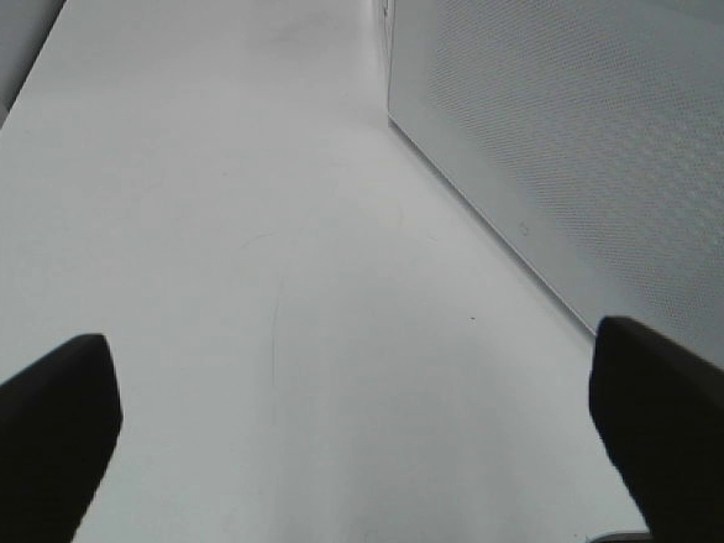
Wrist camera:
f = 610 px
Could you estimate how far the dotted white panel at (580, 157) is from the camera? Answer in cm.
35.2 cm.
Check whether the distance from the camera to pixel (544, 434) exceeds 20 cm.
Yep.
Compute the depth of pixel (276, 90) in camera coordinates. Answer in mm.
577 mm.
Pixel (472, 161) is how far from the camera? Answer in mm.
451 mm.
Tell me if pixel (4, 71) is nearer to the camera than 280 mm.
Nope.
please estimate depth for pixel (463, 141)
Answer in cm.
45.0 cm.
